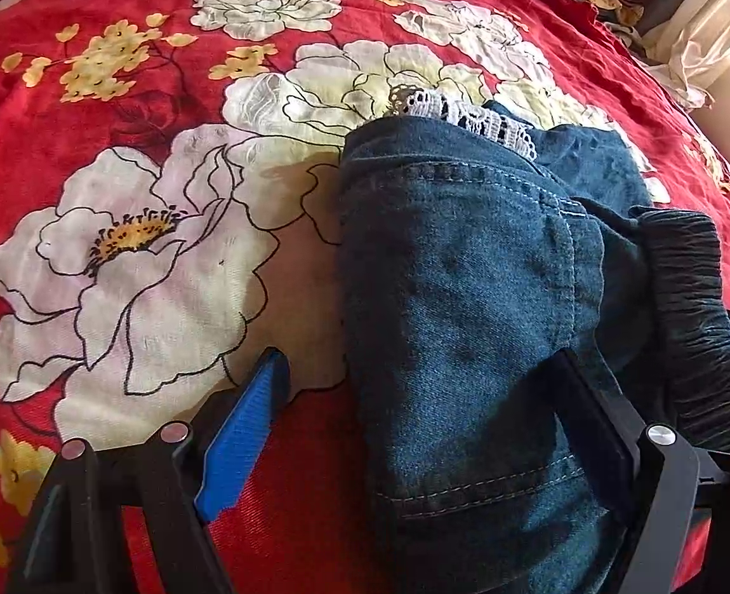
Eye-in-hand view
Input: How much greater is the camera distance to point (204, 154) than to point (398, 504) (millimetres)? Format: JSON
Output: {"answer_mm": 58}
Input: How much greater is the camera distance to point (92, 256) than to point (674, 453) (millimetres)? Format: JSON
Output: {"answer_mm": 54}
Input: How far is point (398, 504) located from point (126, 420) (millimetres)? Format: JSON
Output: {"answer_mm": 79}
